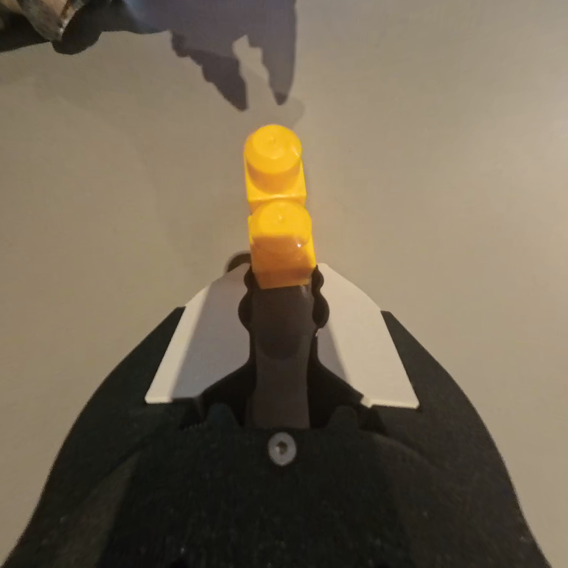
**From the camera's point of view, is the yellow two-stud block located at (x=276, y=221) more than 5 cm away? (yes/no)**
yes

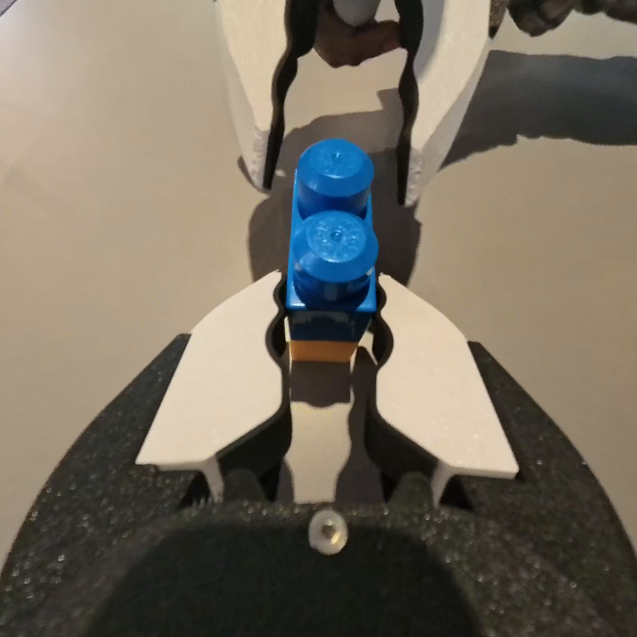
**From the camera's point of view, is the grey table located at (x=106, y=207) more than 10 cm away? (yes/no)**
yes

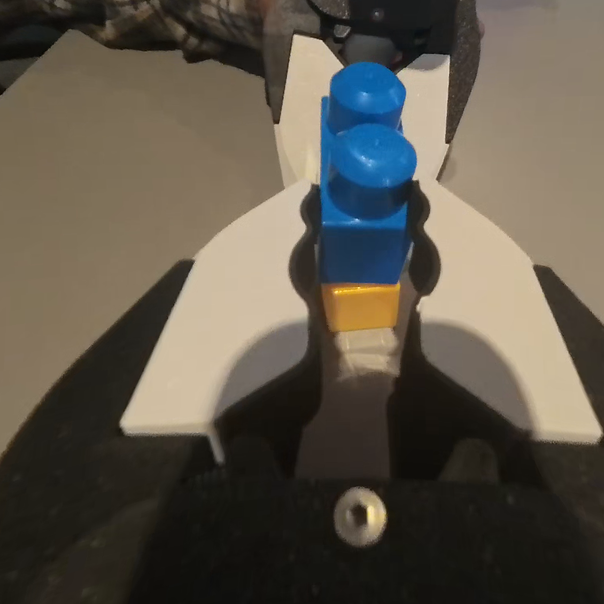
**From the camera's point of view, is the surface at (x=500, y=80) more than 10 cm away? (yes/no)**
yes

